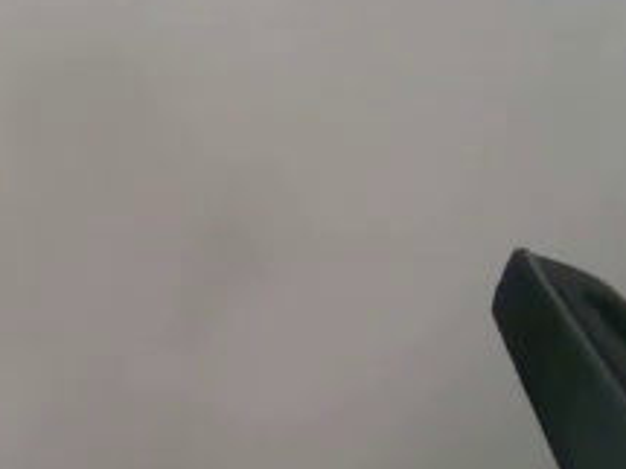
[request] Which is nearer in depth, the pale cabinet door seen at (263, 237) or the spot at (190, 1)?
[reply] The spot at (190, 1), it seems.
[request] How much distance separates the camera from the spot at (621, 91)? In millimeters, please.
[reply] It's 331 mm away.
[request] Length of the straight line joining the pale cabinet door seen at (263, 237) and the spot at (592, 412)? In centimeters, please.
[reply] It comes to 23.7 cm.
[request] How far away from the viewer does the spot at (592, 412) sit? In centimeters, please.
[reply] Its depth is about 11.1 cm.
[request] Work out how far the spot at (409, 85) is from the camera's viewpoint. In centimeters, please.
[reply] 31.5 cm, roughly.
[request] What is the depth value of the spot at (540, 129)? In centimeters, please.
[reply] The spot at (540, 129) sits about 33.4 cm away.
